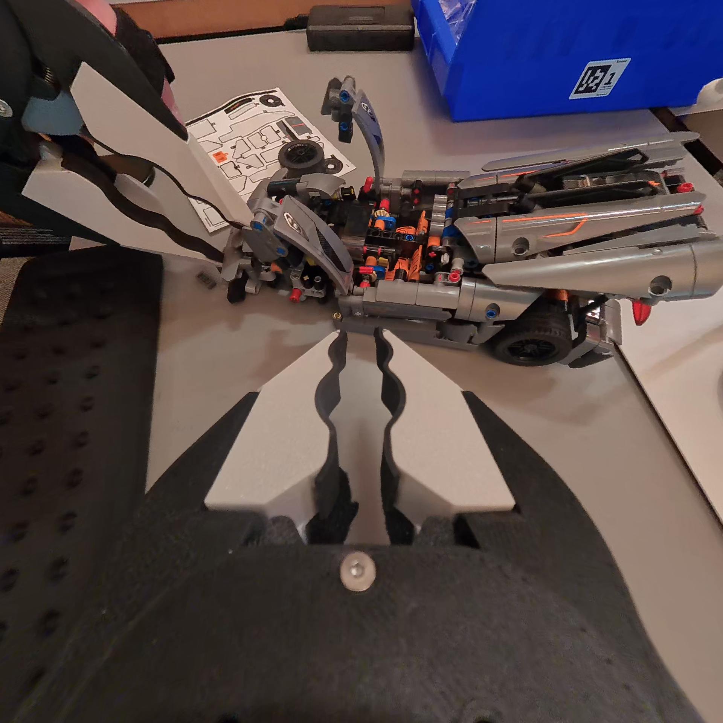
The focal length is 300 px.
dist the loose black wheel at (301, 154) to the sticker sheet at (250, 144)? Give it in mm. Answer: The real-world distance between the loose black wheel at (301, 154) and the sticker sheet at (250, 144) is approximately 67 mm.
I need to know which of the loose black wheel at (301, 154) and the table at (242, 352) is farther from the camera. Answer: Of the pair the loose black wheel at (301, 154) and the table at (242, 352), the one farther out is the loose black wheel.
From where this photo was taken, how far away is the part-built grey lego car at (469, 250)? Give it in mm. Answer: Relative to the camera, the part-built grey lego car at (469, 250) sits at a depth of 179 mm.
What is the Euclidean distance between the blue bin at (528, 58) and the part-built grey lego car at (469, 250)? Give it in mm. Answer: The distance of the blue bin at (528, 58) from the part-built grey lego car at (469, 250) is about 240 mm.
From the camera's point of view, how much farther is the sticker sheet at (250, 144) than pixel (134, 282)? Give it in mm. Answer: Relative to pixel (134, 282), the sticker sheet at (250, 144) is further back by 85 mm.
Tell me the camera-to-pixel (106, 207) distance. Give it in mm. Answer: Pixel (106, 207) appears at a camera distance of 160 mm.
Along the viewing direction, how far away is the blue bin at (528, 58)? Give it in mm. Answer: The depth of the blue bin at (528, 58) is 271 mm.
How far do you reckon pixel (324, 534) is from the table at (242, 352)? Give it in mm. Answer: Straight-line distance, pixel (324, 534) to the table at (242, 352): 132 mm.
